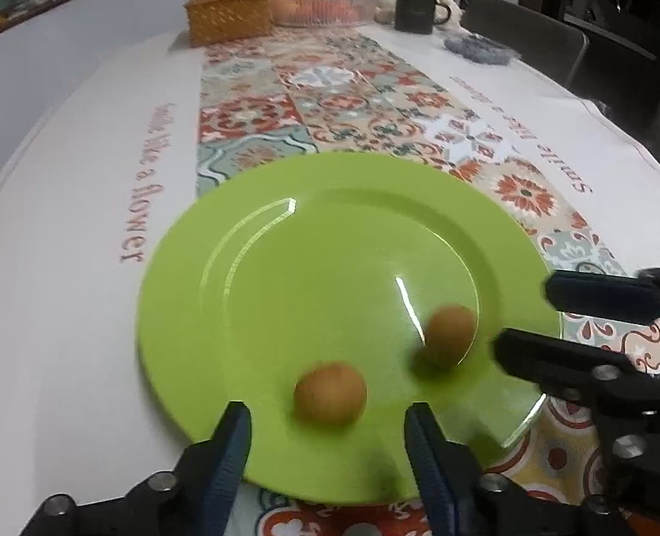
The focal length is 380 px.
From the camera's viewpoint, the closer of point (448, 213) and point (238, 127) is point (448, 213).
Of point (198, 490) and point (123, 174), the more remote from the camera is point (123, 174).
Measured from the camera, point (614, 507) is 2 in away.
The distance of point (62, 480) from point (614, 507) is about 9 in.
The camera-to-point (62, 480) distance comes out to 5 in.
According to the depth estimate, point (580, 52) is 20 in from the camera.
